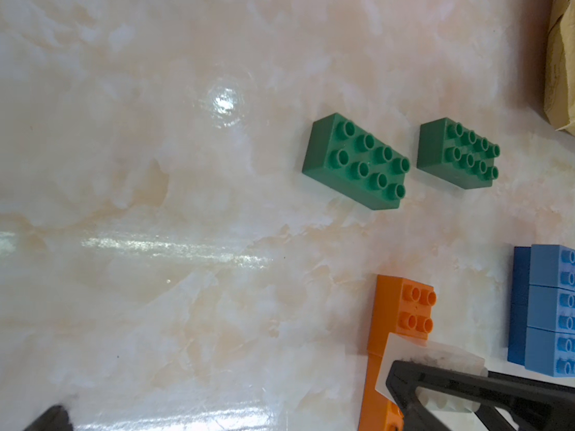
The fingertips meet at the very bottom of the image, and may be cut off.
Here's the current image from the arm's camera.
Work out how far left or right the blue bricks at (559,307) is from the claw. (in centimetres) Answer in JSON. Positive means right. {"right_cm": 25.0}
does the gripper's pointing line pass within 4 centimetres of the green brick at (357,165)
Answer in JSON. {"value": false}
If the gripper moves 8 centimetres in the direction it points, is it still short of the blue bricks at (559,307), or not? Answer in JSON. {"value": true}
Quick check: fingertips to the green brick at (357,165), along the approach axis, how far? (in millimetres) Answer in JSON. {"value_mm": 125}
